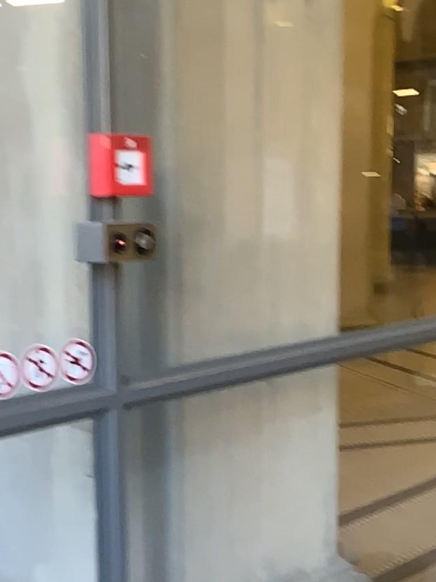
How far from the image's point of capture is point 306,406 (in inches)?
147

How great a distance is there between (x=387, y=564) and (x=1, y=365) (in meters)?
2.61

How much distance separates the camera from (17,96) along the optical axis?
3255 mm

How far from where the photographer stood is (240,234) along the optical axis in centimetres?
340

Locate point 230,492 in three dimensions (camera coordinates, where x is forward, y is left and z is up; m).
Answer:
(3.45, -0.04, -0.65)

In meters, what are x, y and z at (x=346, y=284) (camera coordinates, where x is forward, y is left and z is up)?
(4.08, -0.48, 0.02)

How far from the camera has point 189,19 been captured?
318 cm

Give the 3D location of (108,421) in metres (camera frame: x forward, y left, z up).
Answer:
(2.45, 0.25, -0.30)

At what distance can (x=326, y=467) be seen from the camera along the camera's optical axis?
3843mm

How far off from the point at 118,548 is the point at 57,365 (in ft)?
1.69

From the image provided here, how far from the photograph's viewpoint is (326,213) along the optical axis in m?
3.75

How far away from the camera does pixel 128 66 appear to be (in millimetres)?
2401

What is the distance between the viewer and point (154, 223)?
3096 mm

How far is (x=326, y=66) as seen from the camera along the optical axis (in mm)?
3696
